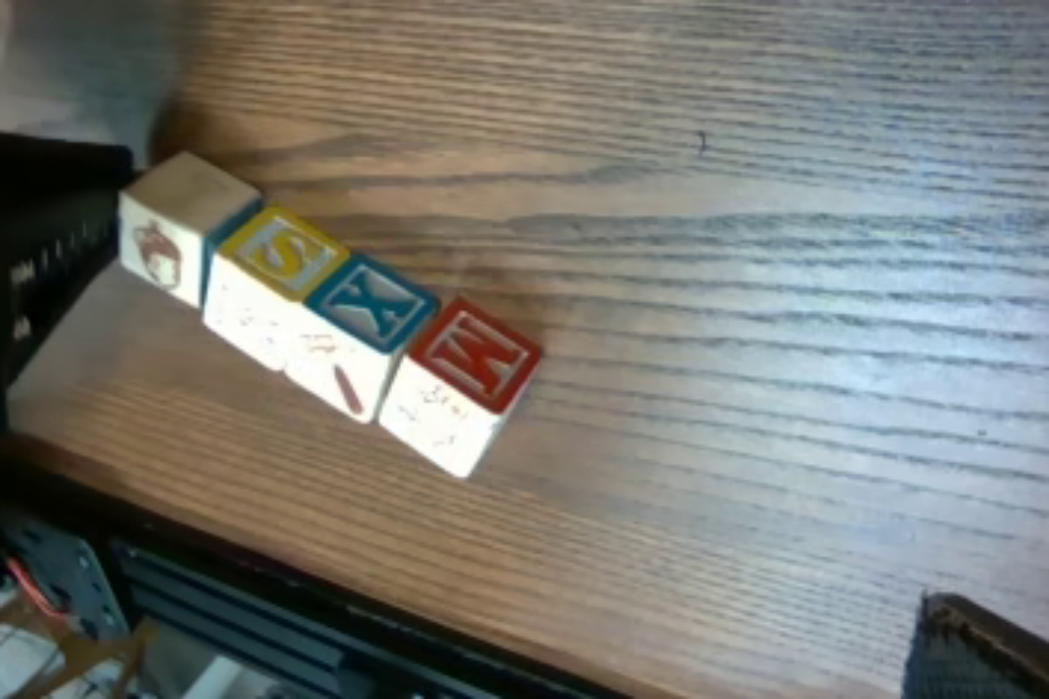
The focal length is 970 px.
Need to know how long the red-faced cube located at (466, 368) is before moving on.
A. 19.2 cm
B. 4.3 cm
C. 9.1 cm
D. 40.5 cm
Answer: B.
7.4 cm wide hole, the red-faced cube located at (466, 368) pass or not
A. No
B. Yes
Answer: B.
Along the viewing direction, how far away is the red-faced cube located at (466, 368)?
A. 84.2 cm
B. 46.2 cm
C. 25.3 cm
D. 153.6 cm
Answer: C.
